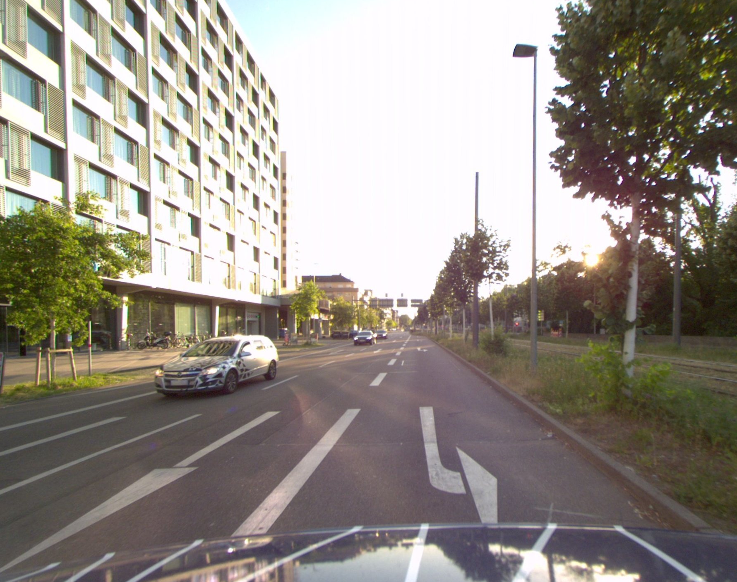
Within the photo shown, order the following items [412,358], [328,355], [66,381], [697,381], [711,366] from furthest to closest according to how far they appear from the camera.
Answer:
[328,355]
[412,358]
[66,381]
[711,366]
[697,381]

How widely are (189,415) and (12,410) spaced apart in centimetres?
502

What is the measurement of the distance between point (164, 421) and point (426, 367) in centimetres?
967

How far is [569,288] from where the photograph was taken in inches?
1278

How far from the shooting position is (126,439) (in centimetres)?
665

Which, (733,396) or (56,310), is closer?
(733,396)

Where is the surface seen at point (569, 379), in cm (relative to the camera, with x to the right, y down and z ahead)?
(493, 214, 837)

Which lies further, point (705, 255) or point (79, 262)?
point (705, 255)

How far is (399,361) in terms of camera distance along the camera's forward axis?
18266 millimetres

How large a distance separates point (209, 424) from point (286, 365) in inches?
448

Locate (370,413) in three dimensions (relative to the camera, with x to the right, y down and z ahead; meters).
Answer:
(0.09, 2.45, 7.42)

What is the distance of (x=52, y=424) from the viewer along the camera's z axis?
8273 millimetres

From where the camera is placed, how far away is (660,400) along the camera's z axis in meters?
4.57

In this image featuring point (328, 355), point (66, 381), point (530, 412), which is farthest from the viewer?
point (328, 355)

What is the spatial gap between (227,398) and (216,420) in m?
2.45

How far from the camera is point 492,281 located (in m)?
15.5

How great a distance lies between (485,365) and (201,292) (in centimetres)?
2680

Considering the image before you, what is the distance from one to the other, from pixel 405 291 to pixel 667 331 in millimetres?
44652

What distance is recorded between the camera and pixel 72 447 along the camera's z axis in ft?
21.0

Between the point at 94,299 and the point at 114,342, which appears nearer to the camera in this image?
the point at 94,299

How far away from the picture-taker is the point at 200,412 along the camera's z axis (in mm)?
8533

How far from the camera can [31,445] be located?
266 inches

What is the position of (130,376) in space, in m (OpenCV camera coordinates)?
(-8.93, 3.39, 15.74)
